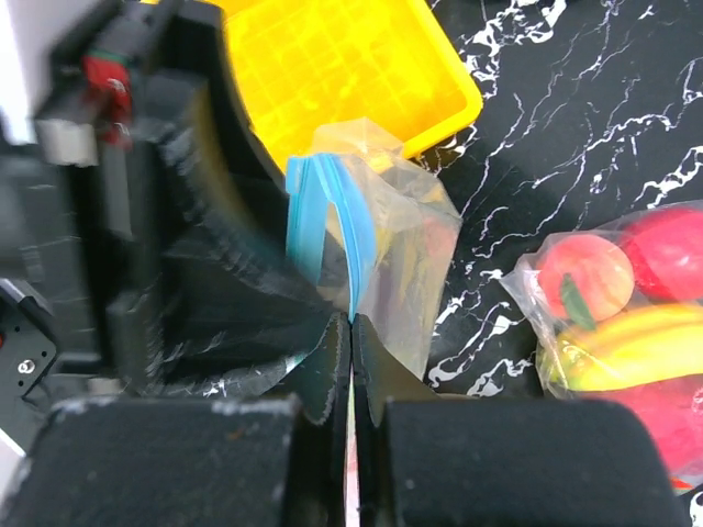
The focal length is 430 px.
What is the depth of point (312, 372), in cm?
9.3
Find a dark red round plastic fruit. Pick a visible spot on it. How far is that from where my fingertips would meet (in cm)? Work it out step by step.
Where the fingertips would meet: pixel (350, 324), depth ~ 14.9 cm
Dark red round plastic fruit: pixel (662, 244), depth ~ 33.2 cm
Ahead = object depth - fingertip depth = 33.2 - 14.9 = 18.3 cm
Right of the fingertips ~ 24.1 cm
Down from the fingertips ~ -3.8 cm
Total distance = sqrt(ahead**2 + right**2 + down**2) = sqrt(18.3**2 + 24.1**2 + (-3.8)**2) = 30.5 cm
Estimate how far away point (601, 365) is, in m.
0.312
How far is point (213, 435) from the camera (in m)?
0.032
